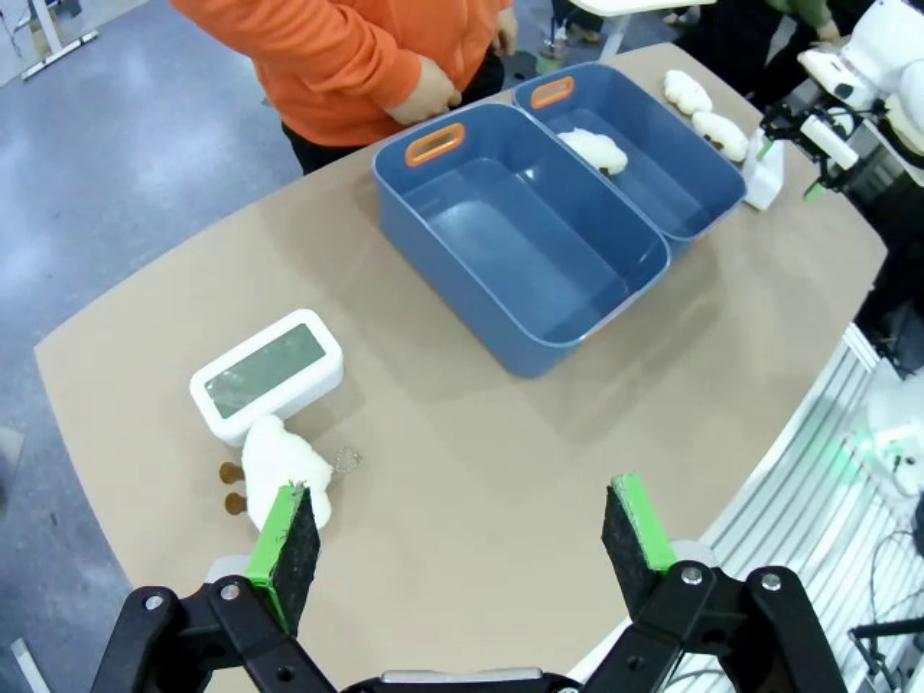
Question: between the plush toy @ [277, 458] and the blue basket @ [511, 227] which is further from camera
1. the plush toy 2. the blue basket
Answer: 2. the blue basket

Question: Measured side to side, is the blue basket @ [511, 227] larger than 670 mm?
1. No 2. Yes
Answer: 1. No

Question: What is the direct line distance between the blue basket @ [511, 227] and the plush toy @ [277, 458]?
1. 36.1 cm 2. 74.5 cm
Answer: 1. 36.1 cm

